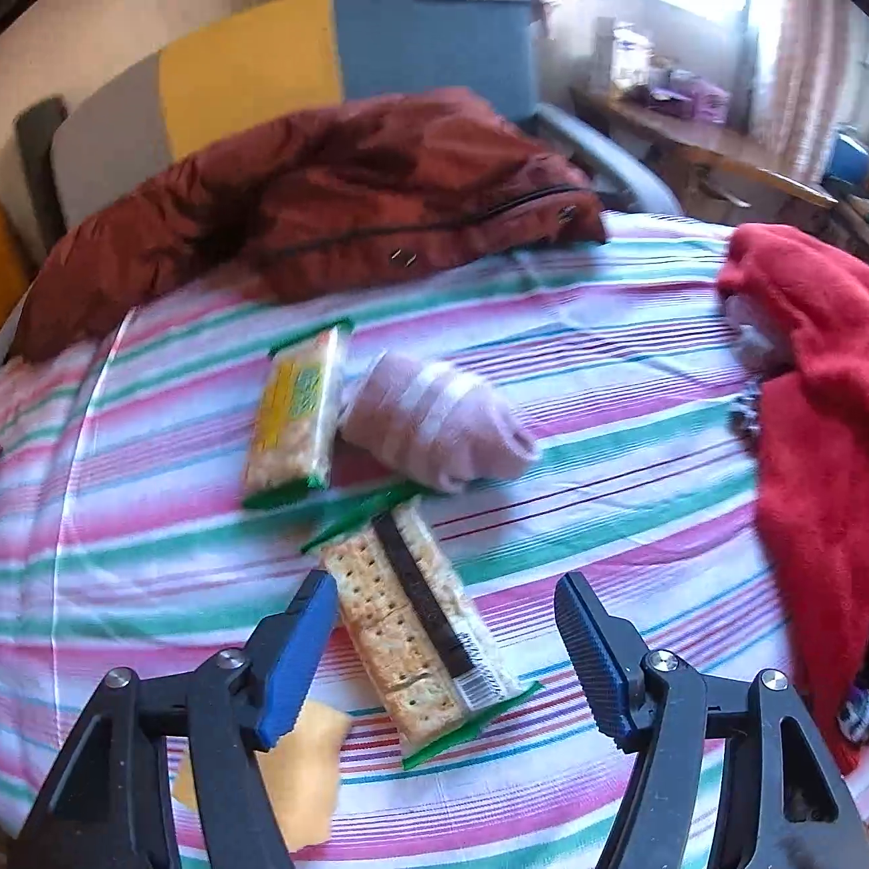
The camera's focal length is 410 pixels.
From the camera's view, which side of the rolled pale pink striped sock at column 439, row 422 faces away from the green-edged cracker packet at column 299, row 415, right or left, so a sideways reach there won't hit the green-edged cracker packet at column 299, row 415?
right
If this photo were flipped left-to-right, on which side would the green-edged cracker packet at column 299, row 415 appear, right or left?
right
